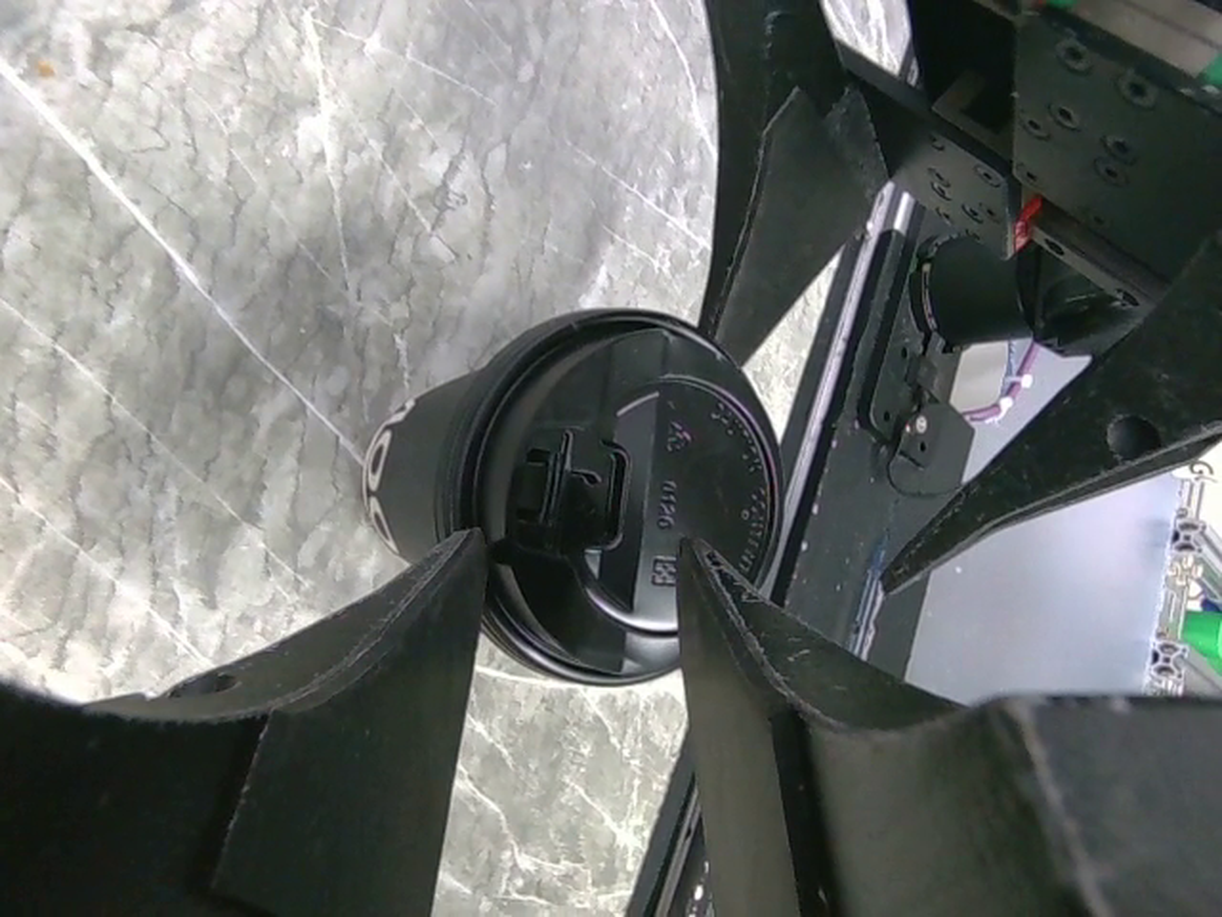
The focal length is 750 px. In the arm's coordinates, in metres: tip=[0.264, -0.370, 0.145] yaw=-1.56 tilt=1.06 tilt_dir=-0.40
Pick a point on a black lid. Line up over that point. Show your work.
Black lid: at (631, 444)
Going straight down, the gripper lands at: (556, 549)
Gap right in the image ≈ 0.018 m
Gap up in the image ≈ 0.023 m
Image right, in the arm's axes = (cos(yaw), sin(yaw)) = (cos(-1.56), sin(-1.56)) = (0.011, -1.000)
Image up, in the arm's axes = (-sin(yaw), cos(yaw)) = (1.000, 0.011)
Move = gap right * image right + gap up * image up = 0.018 * (0.011, -1.000) + 0.023 * (1.000, 0.011) = (0.023, -0.018) m
New position = tip + move = (0.264, -0.370) + (0.023, -0.018) = (0.287, -0.388) m
Distance to move = sqrt(0.023^2 + (-0.018)^2) = 0.029 m
Lined up to begin with (within 0.02 m)? 0.029 >= 0.02, so no
